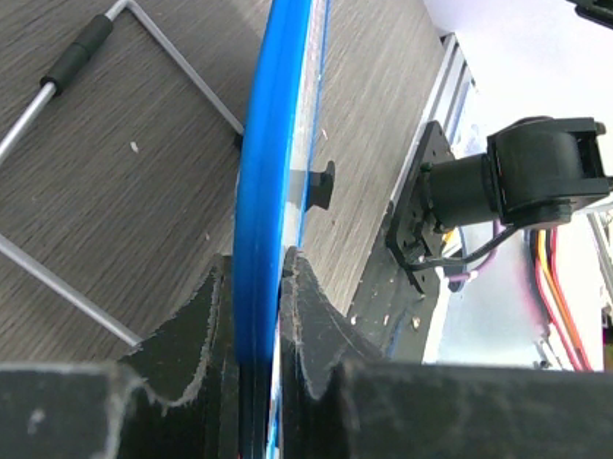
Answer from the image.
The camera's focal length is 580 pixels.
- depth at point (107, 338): 24 cm
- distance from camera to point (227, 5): 35 cm
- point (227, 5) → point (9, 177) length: 19 cm
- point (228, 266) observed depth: 13 cm
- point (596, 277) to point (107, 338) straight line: 109 cm
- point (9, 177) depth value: 21 cm
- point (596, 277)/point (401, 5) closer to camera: point (401, 5)
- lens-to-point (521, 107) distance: 79 cm
